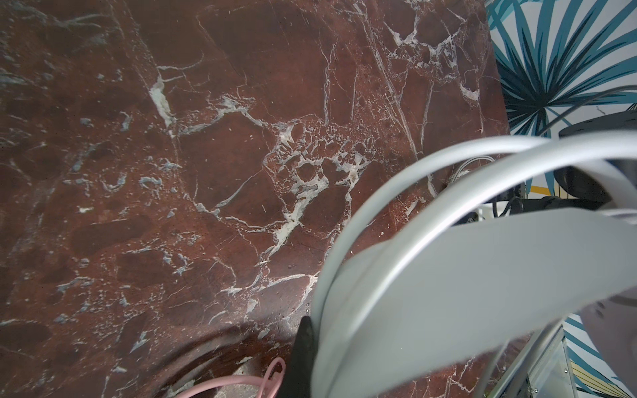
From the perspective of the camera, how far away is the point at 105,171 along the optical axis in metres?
0.186

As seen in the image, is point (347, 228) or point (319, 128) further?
point (319, 128)

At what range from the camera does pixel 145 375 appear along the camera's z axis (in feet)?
0.624

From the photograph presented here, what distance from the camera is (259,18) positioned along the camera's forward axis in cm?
25.3

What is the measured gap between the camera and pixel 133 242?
0.629 ft

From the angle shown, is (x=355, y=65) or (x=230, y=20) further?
(x=355, y=65)

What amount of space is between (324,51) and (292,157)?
0.464ft

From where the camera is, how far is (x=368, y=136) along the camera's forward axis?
1.037ft

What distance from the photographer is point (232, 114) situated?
0.769ft

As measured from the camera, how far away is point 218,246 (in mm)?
221

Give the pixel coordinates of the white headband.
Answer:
(448, 276)

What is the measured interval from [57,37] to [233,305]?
25.7cm

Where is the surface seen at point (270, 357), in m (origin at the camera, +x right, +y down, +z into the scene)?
(-0.051, 0.158, 0.238)

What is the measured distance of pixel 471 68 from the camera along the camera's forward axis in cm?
44.5

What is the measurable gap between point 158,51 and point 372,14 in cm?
29.2

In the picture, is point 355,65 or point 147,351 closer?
point 147,351

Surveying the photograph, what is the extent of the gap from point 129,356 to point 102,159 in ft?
0.511

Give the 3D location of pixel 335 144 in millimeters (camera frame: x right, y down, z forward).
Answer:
(23, -65, 290)
